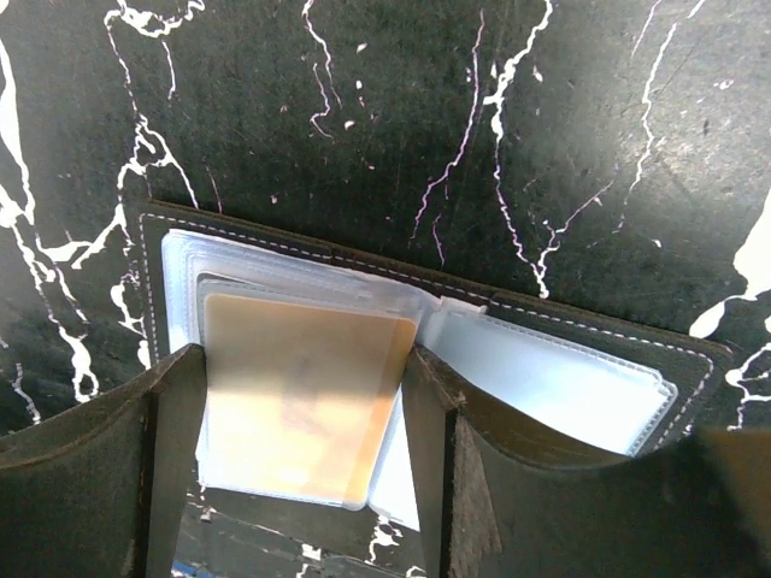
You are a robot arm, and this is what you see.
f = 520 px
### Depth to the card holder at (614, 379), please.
Approx. 5.3 in.

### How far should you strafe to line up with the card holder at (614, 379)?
3.2 in to the right.

